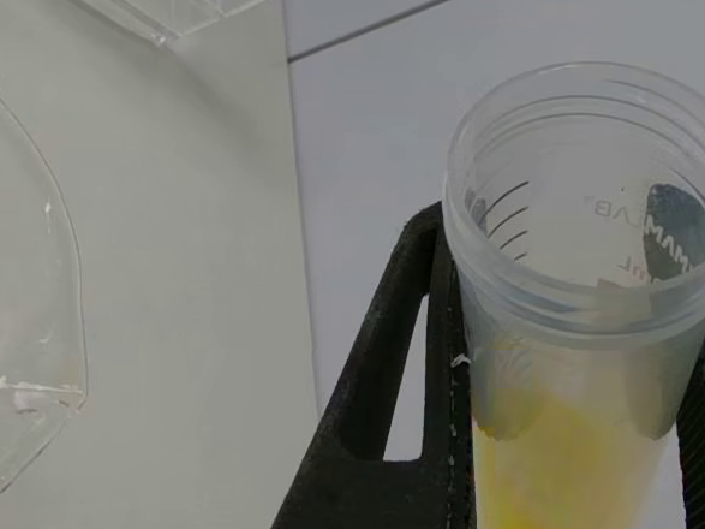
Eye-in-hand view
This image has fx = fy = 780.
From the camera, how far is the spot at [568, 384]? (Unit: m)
0.094 m
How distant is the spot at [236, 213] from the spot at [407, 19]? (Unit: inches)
5.5 in
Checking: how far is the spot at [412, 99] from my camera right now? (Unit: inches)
15.8 in
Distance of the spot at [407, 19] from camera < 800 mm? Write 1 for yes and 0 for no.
1
